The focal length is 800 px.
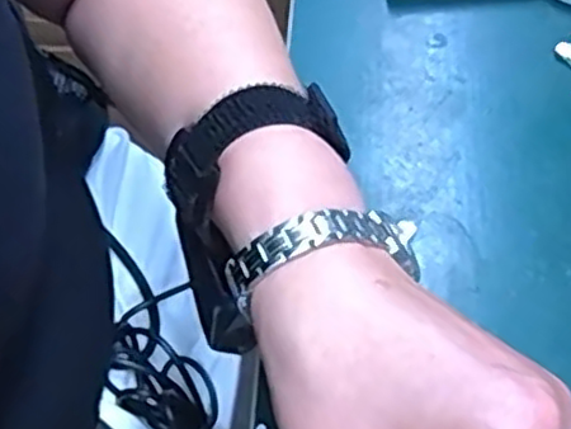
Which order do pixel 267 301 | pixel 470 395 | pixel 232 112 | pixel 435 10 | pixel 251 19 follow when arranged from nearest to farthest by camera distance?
pixel 470 395
pixel 267 301
pixel 232 112
pixel 251 19
pixel 435 10

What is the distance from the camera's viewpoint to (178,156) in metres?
0.29

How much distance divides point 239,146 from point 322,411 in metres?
0.09

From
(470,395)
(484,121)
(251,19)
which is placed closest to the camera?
(470,395)

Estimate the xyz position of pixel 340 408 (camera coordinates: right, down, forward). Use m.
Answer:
(0.015, 0.052, 0.220)

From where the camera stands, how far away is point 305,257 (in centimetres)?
24.1

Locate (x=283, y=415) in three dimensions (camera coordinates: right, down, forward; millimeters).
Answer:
(0, 57, 231)

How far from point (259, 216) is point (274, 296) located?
2.7 centimetres

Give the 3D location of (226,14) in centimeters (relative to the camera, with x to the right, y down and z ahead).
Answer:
(-2.2, -7.6, 30.5)

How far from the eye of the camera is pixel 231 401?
42.4 centimetres

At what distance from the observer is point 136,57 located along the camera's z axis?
1.028 feet

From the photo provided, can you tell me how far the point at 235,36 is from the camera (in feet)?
0.98

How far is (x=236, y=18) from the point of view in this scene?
306mm

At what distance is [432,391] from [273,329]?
50 millimetres

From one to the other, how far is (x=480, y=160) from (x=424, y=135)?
3.1 cm

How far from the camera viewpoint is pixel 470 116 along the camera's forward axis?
416mm

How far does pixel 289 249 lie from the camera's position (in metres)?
0.24

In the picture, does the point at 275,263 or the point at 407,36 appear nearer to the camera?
the point at 275,263

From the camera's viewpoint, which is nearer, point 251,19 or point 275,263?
point 275,263

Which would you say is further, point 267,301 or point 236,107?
point 236,107

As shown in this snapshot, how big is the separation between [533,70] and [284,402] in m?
0.28

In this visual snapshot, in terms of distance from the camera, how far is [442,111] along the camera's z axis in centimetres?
41.7

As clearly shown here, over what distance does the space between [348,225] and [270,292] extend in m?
0.04
